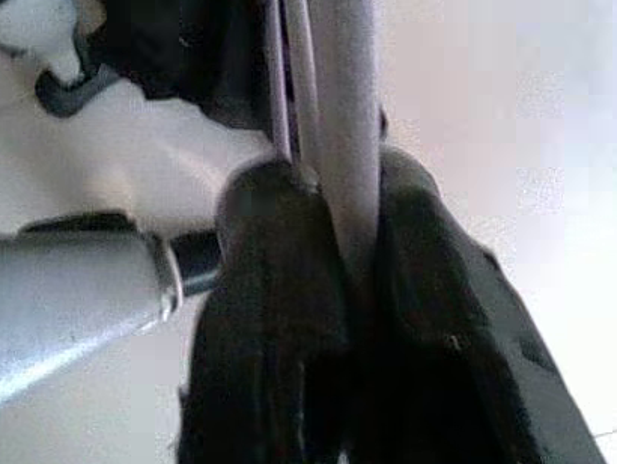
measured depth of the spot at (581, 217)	684 millimetres
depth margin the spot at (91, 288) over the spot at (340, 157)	254 millimetres
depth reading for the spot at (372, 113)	67 millimetres
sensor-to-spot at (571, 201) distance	684 millimetres
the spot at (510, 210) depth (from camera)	691 millimetres
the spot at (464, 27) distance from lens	686 millimetres
